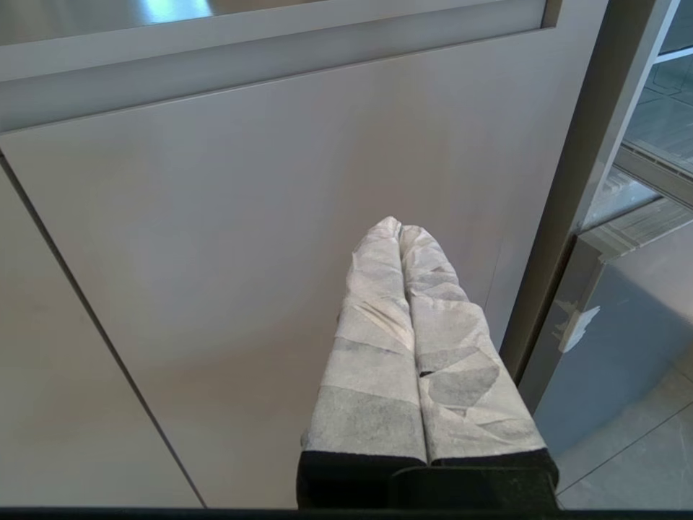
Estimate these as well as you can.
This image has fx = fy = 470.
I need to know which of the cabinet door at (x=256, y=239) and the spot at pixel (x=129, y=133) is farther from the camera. the cabinet door at (x=256, y=239)
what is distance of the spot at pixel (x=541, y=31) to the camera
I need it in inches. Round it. approx. 17 inches
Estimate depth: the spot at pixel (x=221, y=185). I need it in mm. approx. 384 millimeters
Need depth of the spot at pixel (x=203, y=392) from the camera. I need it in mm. approx. 526 millimeters
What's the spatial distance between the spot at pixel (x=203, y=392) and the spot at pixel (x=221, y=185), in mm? approx. 259 millimeters
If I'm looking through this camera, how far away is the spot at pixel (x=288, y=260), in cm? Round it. approx. 46 centimeters
